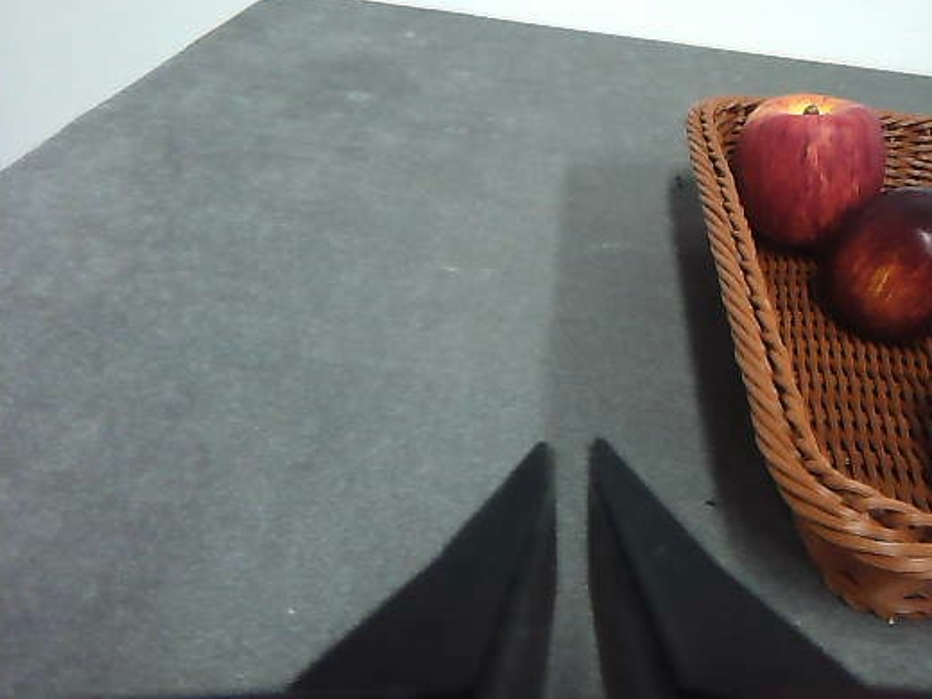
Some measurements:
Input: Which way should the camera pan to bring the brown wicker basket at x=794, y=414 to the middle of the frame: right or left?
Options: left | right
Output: right
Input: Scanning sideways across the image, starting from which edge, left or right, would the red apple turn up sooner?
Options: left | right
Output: right
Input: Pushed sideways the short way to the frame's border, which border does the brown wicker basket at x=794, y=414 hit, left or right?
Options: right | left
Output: right
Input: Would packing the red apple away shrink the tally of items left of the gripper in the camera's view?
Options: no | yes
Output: no
